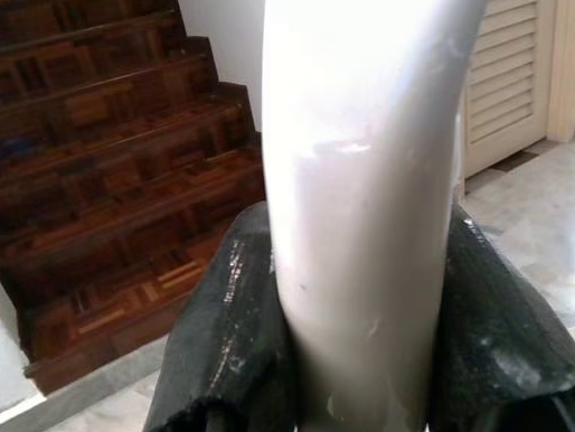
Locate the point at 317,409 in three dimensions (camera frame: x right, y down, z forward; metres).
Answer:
(0.004, 0.027, 0.062)

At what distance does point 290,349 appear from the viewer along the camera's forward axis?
59 mm

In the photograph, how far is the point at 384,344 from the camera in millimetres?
55

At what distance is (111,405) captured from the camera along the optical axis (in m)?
1.043

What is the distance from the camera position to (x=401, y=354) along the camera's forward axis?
5.7cm

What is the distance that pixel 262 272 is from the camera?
63 millimetres

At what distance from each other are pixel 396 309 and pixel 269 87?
0.034 m

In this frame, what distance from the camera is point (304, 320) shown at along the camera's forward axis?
57 mm

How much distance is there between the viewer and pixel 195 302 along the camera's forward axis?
62mm

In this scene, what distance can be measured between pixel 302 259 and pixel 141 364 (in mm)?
1154

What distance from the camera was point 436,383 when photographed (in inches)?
2.35

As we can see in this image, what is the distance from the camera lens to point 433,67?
62mm

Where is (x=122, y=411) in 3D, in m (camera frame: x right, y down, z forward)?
(-0.378, 0.447, 1.024)

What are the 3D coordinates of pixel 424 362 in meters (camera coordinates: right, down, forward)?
(0.018, 0.019, 0.059)

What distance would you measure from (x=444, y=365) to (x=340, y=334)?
0.049 feet

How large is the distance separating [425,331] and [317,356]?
1.4 cm
